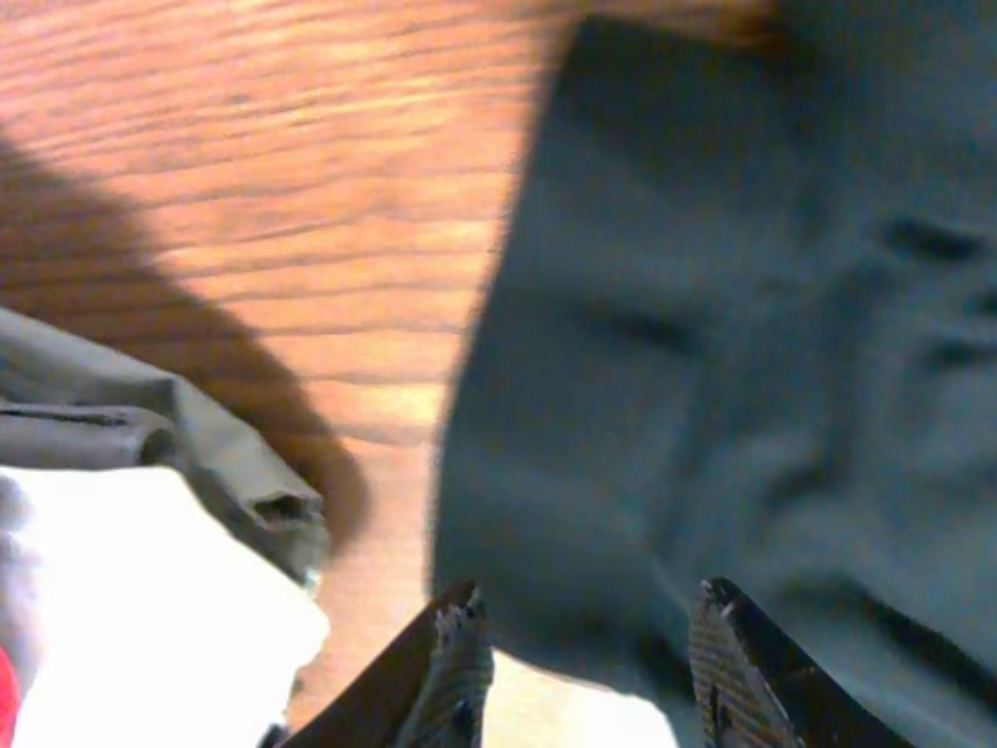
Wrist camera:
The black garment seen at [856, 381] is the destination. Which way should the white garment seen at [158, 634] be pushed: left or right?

right

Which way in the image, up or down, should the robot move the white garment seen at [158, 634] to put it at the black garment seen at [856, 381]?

up

